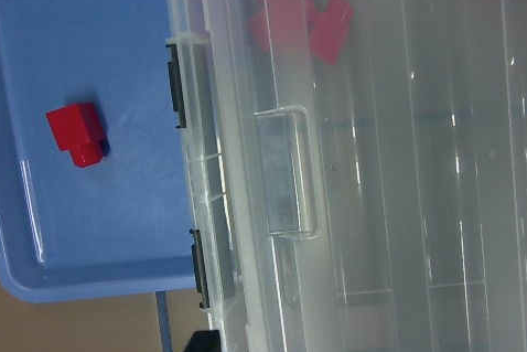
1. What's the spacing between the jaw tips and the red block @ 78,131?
0.395 m.
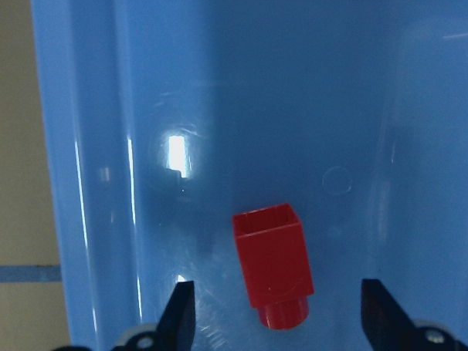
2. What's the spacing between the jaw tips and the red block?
0.024 m.
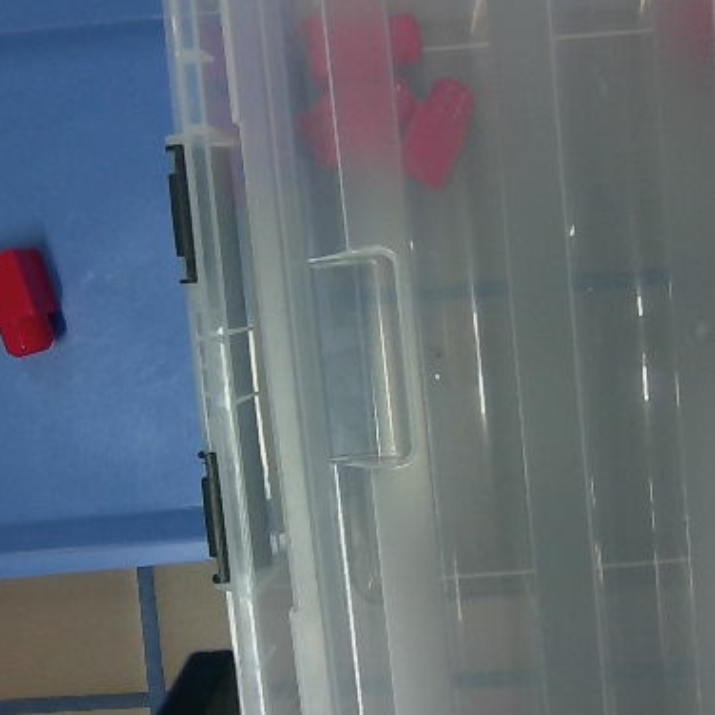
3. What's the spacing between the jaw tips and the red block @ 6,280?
0.411 m.
